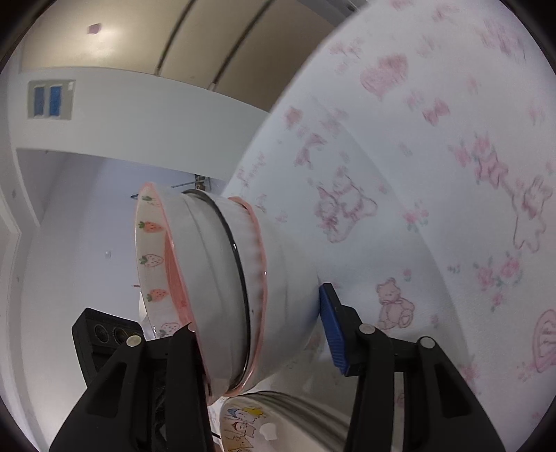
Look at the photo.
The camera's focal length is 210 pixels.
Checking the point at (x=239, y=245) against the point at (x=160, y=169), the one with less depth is the point at (x=239, y=245).
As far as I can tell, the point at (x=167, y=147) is 5 feet from the camera.
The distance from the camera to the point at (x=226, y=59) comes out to 2 feet.
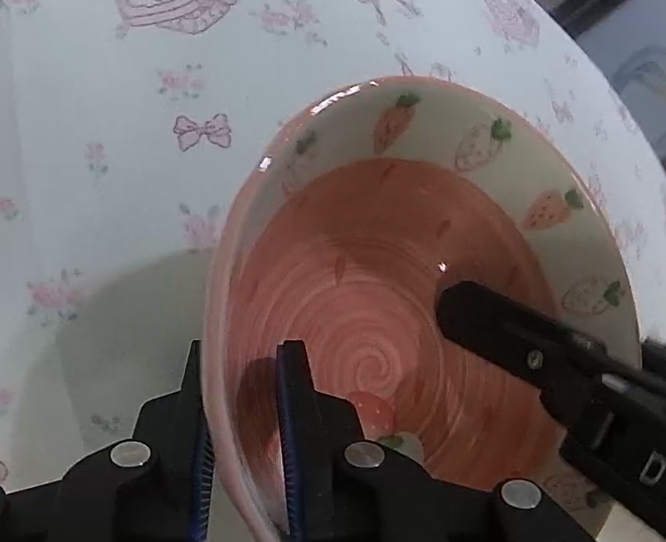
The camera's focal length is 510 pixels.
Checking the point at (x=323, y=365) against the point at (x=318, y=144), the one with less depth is the point at (x=318, y=144).
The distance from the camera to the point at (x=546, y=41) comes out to 1 foot.
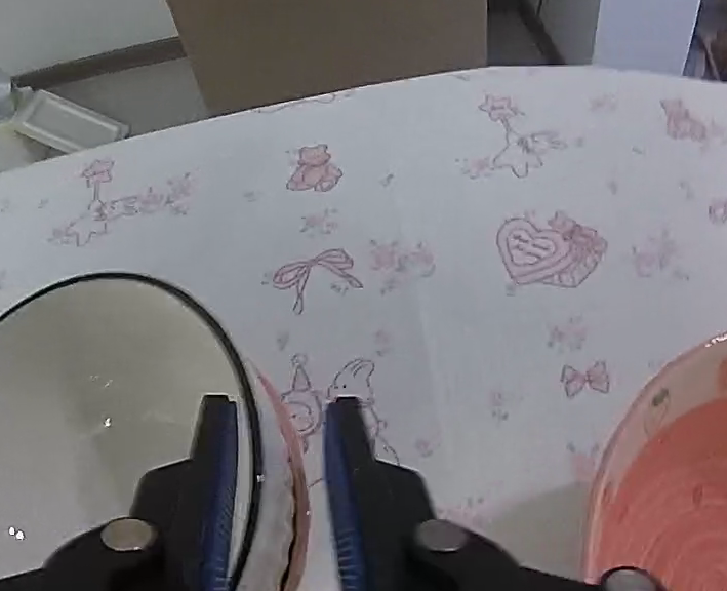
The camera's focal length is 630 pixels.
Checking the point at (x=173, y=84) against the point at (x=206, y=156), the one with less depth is the point at (x=206, y=156).
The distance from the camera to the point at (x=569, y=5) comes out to 4 feet.
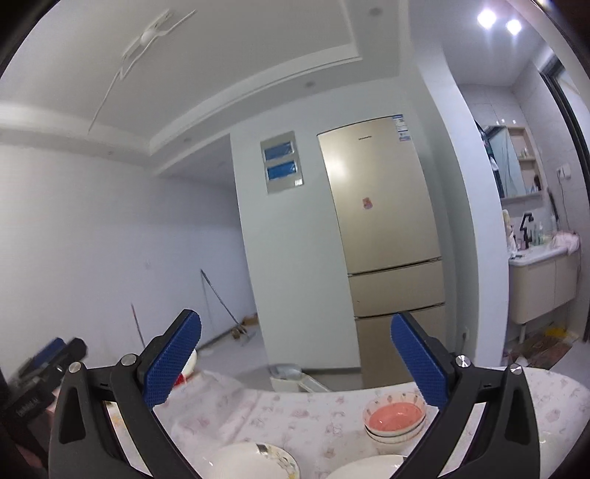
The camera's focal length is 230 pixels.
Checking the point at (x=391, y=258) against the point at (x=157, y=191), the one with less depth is the point at (x=391, y=258).
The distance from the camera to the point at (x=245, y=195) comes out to 6 feet.
